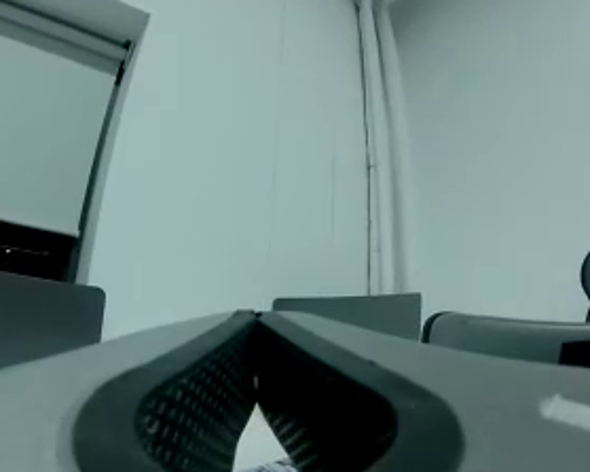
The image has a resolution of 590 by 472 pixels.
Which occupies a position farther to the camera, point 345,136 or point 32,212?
point 345,136

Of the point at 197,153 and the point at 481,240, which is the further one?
the point at 481,240

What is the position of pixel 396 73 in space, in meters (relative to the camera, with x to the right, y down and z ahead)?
(0.580, -0.861, 1.571)

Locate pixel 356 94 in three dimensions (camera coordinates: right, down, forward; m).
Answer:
(0.310, -0.667, 1.428)

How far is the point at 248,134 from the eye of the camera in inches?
38.14

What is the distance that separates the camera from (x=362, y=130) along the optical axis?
4.688 feet

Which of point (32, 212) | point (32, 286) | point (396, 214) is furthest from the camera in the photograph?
point (396, 214)

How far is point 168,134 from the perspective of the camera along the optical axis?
776mm

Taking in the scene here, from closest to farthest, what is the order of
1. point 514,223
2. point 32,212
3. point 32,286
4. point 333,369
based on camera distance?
point 333,369
point 32,286
point 32,212
point 514,223

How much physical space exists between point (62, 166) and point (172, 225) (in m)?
0.369

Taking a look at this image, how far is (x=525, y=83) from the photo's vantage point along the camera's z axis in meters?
1.208

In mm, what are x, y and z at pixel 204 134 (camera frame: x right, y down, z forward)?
(-260, -287, 855)

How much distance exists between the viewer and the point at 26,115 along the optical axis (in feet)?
2.149

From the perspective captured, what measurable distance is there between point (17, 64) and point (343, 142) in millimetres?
1228

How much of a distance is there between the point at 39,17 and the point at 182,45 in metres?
0.472

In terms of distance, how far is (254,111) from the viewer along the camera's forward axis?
991 millimetres

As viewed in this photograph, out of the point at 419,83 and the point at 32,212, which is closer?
the point at 32,212

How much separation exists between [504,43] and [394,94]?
0.622m

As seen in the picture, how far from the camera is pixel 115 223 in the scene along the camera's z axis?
674mm

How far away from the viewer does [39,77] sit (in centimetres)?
66.6

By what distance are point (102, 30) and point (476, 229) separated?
5.367ft

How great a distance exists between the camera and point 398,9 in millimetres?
1686

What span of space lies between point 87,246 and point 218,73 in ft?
2.123
